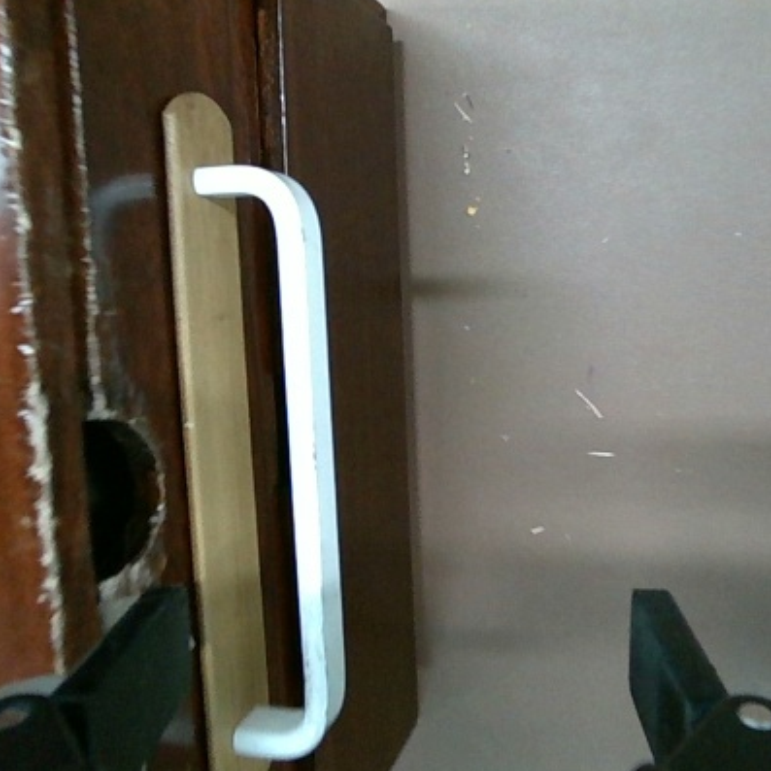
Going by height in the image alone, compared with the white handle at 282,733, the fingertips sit higher.
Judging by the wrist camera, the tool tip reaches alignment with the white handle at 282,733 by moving down.
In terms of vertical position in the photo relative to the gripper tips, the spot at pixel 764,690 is further down.
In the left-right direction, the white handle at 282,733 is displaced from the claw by 38mm left.
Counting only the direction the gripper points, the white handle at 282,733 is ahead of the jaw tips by 37mm.
